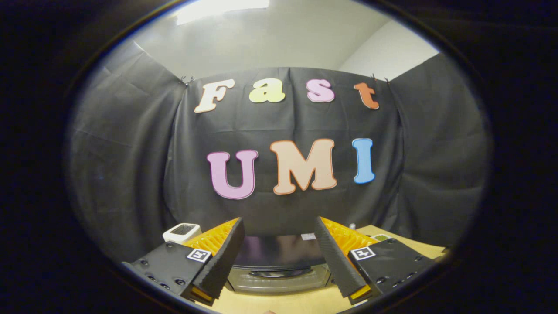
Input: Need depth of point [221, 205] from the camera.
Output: Roughly 0.746m
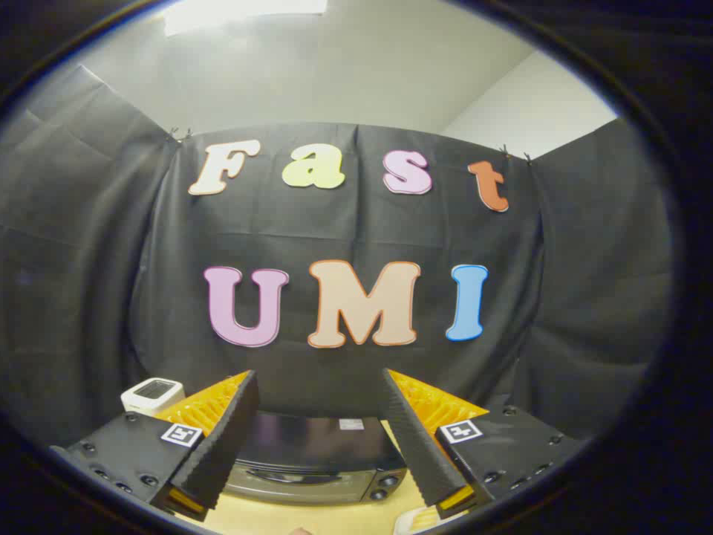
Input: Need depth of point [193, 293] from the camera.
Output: Roughly 0.725m
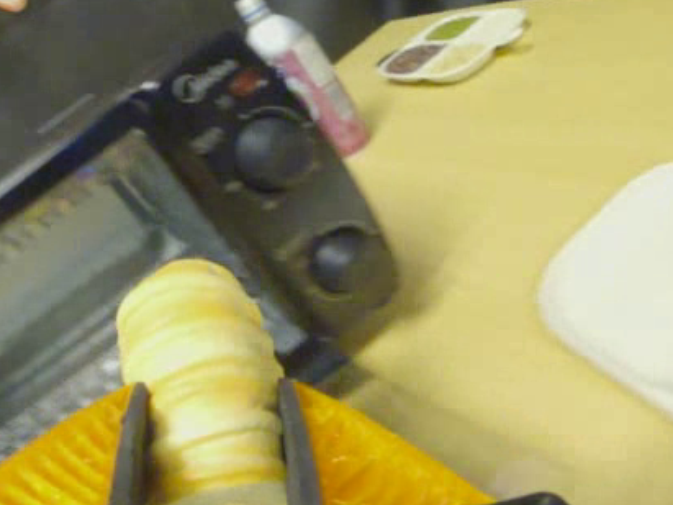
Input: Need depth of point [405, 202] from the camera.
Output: Roughly 0.427m
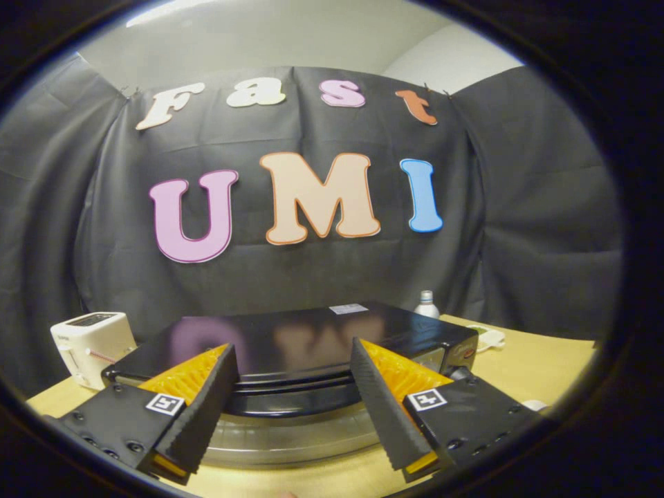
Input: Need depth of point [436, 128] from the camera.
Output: Roughly 0.836m
